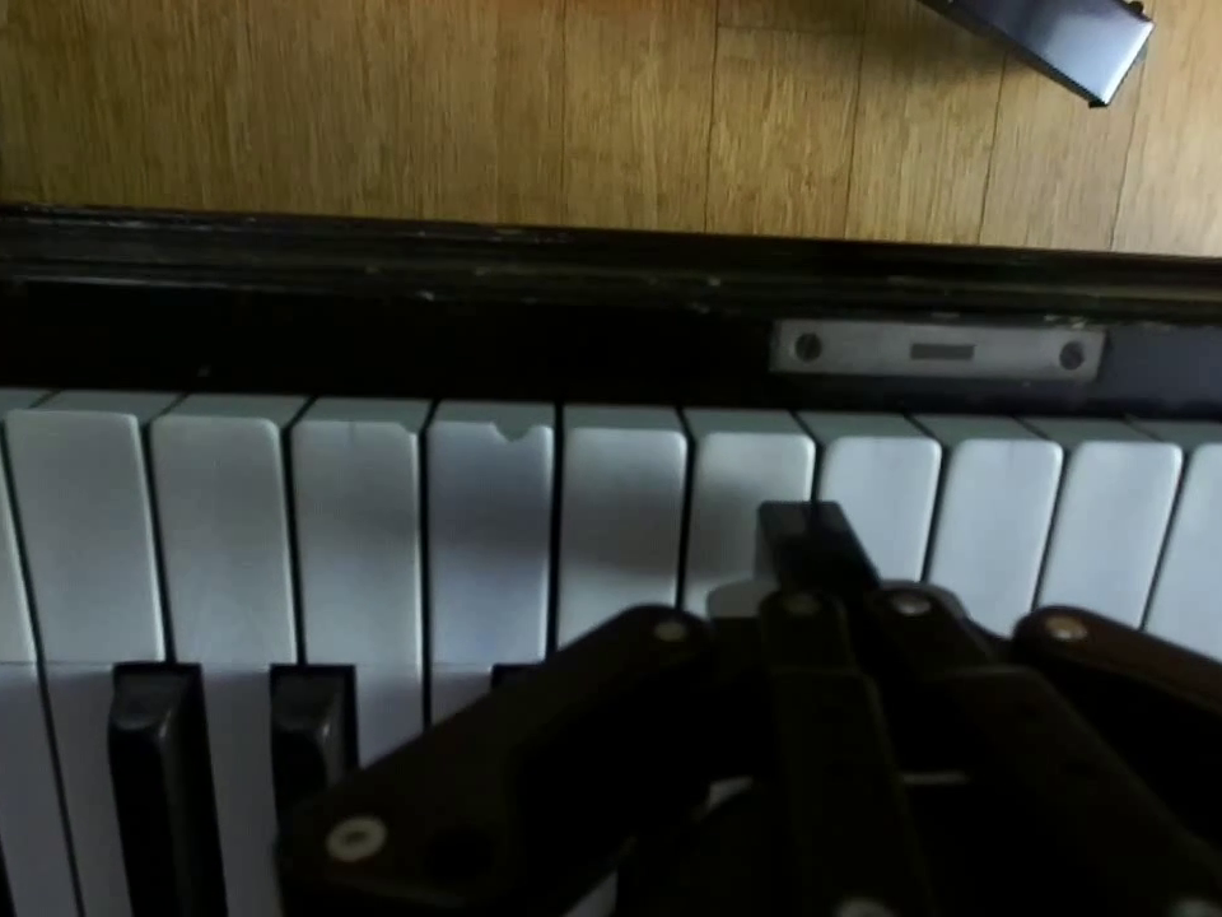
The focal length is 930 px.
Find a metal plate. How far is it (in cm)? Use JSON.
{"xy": [938, 350], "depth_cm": 18.7}
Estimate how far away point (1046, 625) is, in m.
0.120
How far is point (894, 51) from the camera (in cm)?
86.3
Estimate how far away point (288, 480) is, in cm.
16.5
